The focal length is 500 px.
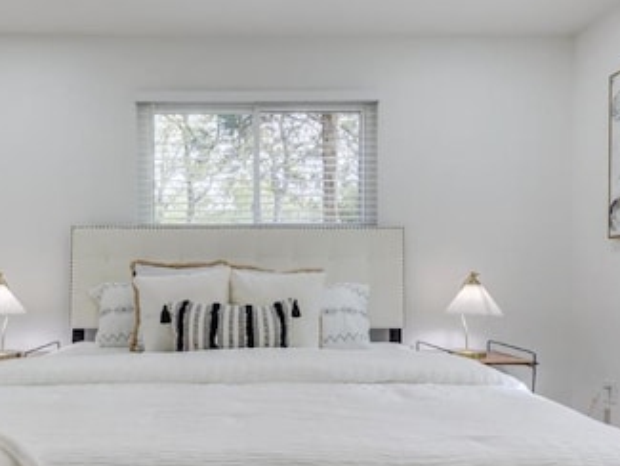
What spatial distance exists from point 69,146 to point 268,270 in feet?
4.95

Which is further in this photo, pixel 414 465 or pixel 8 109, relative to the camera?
pixel 8 109

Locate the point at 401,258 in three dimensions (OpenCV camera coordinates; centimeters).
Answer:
(55, 18, 328)

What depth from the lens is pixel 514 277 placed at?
11.4 ft

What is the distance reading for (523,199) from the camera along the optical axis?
3.54 metres

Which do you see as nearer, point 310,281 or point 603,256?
point 310,281

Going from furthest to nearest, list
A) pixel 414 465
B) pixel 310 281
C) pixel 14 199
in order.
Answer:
pixel 14 199, pixel 310 281, pixel 414 465

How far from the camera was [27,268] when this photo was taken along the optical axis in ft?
9.77

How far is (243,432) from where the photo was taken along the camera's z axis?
1.18m

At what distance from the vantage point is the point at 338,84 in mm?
3392

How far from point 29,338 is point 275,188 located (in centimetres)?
187

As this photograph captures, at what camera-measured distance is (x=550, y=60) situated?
3.63 metres

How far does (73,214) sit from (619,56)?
133 inches

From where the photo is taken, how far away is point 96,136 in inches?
123

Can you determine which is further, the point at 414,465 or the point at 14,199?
the point at 14,199

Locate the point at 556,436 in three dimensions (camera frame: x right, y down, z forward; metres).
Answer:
(0.57, 0.49, 1.25)

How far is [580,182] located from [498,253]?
26.1 inches

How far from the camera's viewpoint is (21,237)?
9.81ft

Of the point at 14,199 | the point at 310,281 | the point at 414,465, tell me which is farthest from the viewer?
the point at 14,199

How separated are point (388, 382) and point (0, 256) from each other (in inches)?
100

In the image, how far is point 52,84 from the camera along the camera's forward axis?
3090mm

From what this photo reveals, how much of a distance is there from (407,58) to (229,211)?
4.94 feet

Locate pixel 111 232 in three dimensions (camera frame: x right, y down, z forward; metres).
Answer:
(-1.26, 0.00, 3.00)
